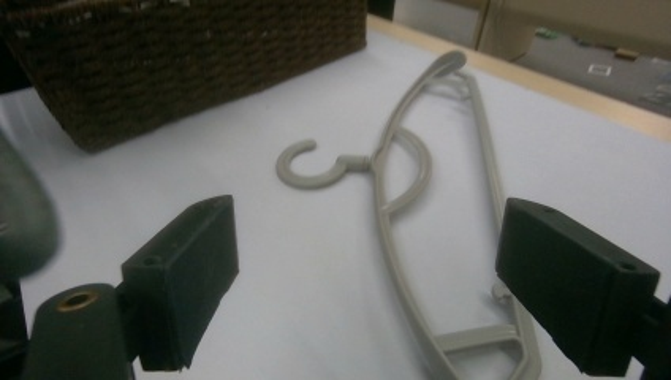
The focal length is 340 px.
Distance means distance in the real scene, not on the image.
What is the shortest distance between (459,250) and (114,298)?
0.218 metres

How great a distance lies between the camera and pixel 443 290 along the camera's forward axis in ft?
0.708

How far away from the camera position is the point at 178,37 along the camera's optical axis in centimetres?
32.2

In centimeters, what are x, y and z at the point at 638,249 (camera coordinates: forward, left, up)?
(23.3, -20.8, -3.9)

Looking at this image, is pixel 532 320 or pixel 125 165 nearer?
pixel 532 320

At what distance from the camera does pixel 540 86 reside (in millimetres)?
434

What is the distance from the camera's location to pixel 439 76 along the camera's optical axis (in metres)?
0.408

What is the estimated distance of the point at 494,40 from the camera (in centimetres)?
167.6

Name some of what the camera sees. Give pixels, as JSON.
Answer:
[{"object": "hanger", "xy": [412, 181]}]

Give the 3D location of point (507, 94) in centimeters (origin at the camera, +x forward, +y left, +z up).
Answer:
(38.9, -19.7, 11.1)

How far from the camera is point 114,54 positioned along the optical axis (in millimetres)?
297

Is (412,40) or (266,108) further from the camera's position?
(412,40)

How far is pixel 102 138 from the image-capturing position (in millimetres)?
323

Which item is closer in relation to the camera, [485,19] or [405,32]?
[405,32]

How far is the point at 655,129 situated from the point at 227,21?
464 mm

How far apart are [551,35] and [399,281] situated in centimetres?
250.1

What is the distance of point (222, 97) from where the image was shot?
0.379 m

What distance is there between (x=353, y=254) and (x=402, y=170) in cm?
9.8
